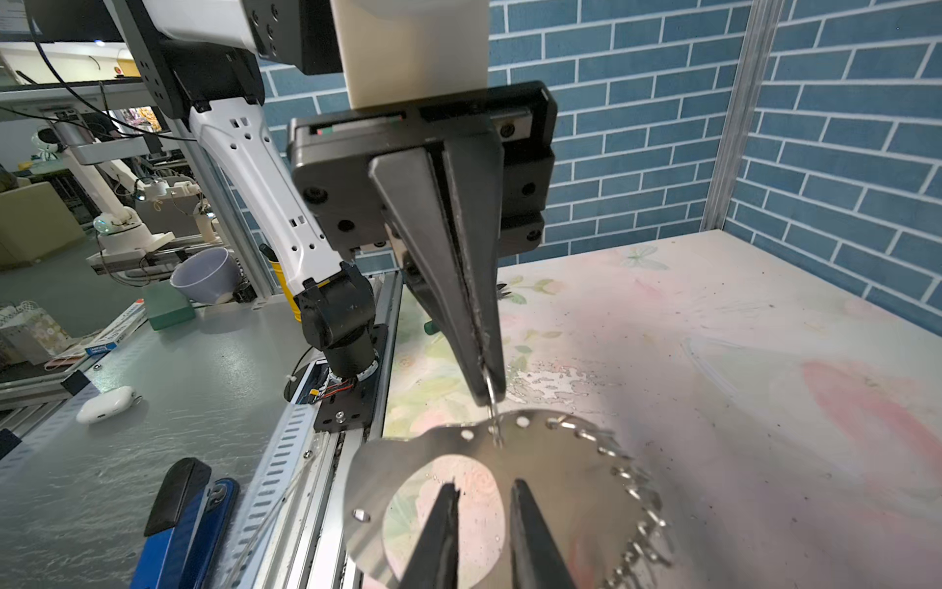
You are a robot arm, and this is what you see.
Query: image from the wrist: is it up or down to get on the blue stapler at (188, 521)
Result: down
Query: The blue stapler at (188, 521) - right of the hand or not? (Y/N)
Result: N
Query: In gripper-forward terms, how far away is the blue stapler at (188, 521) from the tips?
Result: around 12.0 cm
